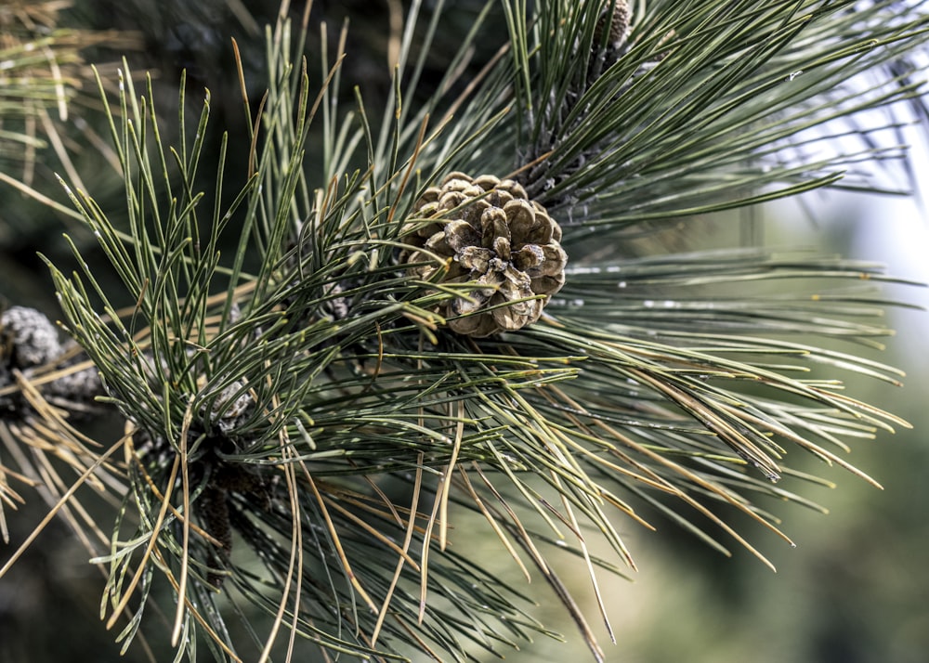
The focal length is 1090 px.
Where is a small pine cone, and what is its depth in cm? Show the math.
Position in the image: (489, 251)
Opposite edges: (438, 188), (537, 318)
Size in pixels = √((537 - 438)² + (318 - 188)²) = 163 px
True size ≈ 4.8 cm
Distance = focal length × true size / size in pixels = 1090 × 4.8 / 163 = 32.1 cm
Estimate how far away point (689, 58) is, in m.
0.315
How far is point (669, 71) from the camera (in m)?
0.316
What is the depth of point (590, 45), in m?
0.335
